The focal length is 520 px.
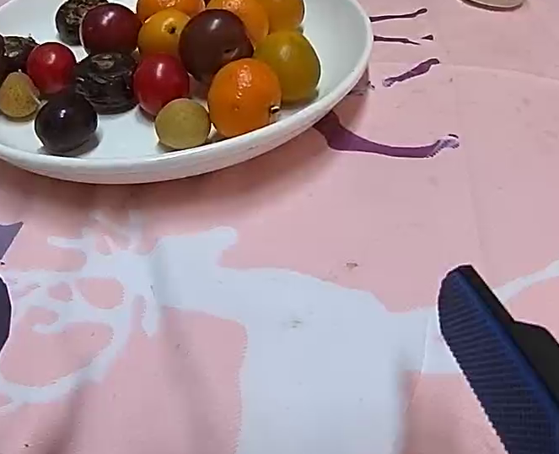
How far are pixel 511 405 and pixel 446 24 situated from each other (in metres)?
0.327

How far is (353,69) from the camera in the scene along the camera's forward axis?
9.54 inches

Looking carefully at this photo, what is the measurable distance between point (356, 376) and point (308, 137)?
0.133 m

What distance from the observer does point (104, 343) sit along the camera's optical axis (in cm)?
18.0

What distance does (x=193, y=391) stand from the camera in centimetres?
16.9

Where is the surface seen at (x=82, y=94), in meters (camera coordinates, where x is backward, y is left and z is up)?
(-0.252, 0.104, 0.068)

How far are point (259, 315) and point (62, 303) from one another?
0.076 meters

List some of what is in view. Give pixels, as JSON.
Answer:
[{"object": "white oval ceramic plate", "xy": [325, 82]}]

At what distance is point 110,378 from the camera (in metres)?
0.171

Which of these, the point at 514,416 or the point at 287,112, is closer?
the point at 514,416

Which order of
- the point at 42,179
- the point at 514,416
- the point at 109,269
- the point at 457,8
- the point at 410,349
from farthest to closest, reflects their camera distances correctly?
the point at 457,8
the point at 42,179
the point at 109,269
the point at 410,349
the point at 514,416

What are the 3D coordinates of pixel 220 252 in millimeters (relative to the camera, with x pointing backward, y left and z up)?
(-211, 24, -11)

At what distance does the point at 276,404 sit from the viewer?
0.544ft

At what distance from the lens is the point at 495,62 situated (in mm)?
309

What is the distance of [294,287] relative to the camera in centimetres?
19.9

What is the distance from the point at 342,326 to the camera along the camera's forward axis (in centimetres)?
18.7

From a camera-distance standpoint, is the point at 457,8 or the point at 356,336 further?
the point at 457,8

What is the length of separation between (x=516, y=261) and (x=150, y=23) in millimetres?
228
